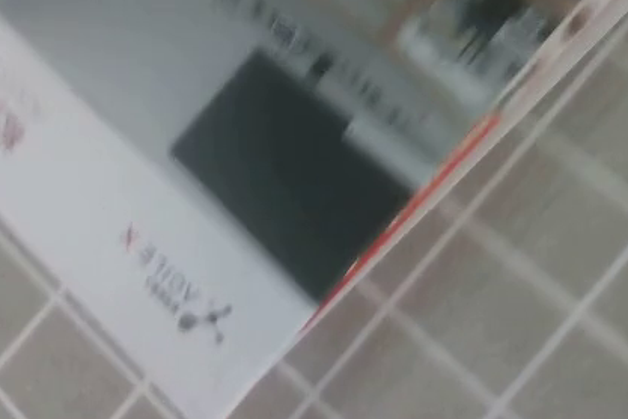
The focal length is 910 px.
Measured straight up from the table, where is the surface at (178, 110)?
It's 20 millimetres up.
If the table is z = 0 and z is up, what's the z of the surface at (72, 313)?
Its height is 0 millimetres.
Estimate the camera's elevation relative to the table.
The camera is at 290 millimetres.
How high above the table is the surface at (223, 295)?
It's 20 millimetres up.
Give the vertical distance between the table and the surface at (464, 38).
It's 19 millimetres up.
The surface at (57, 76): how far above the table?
It's 19 millimetres up.
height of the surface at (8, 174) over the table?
It's 18 millimetres up.
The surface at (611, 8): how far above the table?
It's 0 millimetres up.
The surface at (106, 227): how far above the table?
It's 19 millimetres up.
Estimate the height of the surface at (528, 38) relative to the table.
It's 19 millimetres up.
